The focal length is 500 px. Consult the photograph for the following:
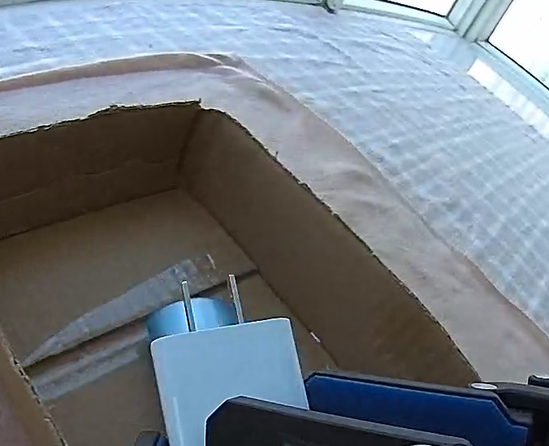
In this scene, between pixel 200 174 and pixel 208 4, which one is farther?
pixel 208 4

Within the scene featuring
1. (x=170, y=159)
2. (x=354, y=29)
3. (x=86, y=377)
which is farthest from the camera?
(x=354, y=29)

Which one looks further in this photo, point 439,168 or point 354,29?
point 354,29

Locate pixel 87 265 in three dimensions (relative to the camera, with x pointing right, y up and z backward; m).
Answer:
(-0.097, -0.020, -0.245)

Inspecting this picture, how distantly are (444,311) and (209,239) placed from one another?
0.177 metres

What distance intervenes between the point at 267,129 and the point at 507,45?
1.266 m

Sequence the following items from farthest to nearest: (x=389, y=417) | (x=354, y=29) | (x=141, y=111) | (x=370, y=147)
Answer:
1. (x=354, y=29)
2. (x=370, y=147)
3. (x=141, y=111)
4. (x=389, y=417)

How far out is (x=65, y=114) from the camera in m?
0.341

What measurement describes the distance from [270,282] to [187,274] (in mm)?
49

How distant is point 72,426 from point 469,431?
16.0 centimetres

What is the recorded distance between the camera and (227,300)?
26.5cm

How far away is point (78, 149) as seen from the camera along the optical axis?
0.245 meters

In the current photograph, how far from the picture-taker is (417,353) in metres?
0.233

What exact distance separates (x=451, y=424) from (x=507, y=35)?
155.0 centimetres

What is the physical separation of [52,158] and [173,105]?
7.5 centimetres

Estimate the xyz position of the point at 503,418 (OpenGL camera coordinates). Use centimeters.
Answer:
(5.0, -4.0, -9.3)

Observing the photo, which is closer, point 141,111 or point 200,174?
point 141,111

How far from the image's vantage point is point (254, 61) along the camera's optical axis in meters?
0.542

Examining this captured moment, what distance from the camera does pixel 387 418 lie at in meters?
0.107

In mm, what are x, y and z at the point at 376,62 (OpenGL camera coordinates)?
(154, 248, -725)

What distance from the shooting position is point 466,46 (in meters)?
1.255

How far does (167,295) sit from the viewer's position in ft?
0.822

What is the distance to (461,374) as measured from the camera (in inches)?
8.58
